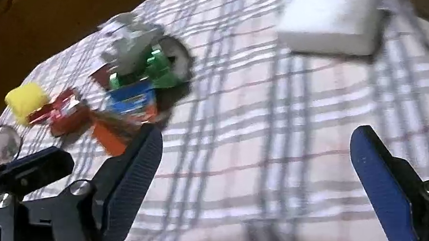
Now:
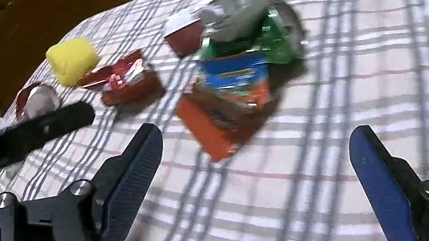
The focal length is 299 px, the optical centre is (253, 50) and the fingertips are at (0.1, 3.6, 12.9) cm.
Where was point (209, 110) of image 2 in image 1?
[117, 130]
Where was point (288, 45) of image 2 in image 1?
[172, 72]
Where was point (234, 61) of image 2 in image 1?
[131, 89]
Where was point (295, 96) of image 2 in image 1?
[181, 113]
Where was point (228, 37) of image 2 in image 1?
[127, 71]
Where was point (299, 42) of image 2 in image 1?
[188, 67]
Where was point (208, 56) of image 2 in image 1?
[115, 88]
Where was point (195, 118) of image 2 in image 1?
[108, 138]
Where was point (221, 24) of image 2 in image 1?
[119, 61]
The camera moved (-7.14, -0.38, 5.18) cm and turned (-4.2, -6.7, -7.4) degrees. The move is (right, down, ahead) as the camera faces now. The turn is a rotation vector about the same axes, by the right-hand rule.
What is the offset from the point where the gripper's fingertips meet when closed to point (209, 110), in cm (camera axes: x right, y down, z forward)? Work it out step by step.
Same point in image 1: (117, 130)
Lens distortion: too large to triangulate
Depth by eye ≈ 20.4 cm
Right of the camera = (x − centre x) × depth / focal length = (209 − 253) × 20.4 / 299 = -3.0 cm
Down from the camera = (y − centre y) × depth / focal length = (110 − 50) × 20.4 / 299 = 4.1 cm
From the fingertips = (right, down, depth) − fingertips = (-3.0, 4.1, 20.4) − (0.1, 3.6, 12.9) = (-3.1, 0.5, 7.5) cm
Between the fingers? no
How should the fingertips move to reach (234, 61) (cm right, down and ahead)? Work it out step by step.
Same point in image 1: (131, 89)
Lens distortion: too large to triangulate
Depth by eye ≈ 22.1 cm
Right of the camera = (x − centre x) × depth / focal length = (234 − 253) × 22.1 / 299 = -1.4 cm
Down from the camera = (y − centre y) × depth / focal length = (61 − 50) × 22.1 / 299 = 0.8 cm
From the fingertips = (right, down, depth) − fingertips = (-1.4, 0.8, 22.1) − (0.1, 3.6, 12.9) = (-1.5, -2.8, 9.2) cm
Between the fingers? no
